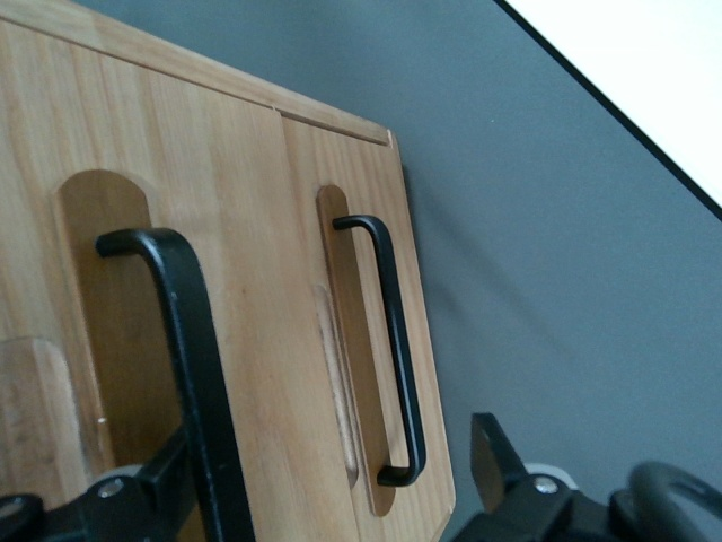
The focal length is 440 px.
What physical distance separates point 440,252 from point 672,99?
0.192 meters

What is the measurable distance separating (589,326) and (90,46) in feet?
1.114

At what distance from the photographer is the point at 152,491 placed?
10.5 cm

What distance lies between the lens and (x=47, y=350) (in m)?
0.124

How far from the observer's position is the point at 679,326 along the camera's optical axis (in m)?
0.299

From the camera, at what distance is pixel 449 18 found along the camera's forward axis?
13.64 inches

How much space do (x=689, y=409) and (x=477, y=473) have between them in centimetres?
26.4

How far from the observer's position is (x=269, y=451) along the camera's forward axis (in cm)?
19.8

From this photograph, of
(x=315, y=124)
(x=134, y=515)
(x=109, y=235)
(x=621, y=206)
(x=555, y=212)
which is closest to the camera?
(x=134, y=515)

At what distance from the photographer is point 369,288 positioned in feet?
0.984

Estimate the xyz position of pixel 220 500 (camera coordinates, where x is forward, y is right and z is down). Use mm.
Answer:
(128, -43, 68)

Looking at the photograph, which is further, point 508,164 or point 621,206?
point 508,164

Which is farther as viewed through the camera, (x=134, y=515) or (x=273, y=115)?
(x=273, y=115)

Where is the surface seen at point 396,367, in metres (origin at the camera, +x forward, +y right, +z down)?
(0.265, 0.018, 0.058)

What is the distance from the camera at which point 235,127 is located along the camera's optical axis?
208mm

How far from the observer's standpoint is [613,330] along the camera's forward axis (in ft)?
1.046

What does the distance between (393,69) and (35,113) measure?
0.302 metres

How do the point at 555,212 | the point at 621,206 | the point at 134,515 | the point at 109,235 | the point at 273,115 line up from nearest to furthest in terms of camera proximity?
the point at 134,515, the point at 109,235, the point at 273,115, the point at 621,206, the point at 555,212

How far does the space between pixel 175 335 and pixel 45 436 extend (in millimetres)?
46

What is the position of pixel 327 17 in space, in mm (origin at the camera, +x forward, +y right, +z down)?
(398, -36, -234)

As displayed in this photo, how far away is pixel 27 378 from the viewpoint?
0.394ft

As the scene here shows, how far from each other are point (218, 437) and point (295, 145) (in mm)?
171
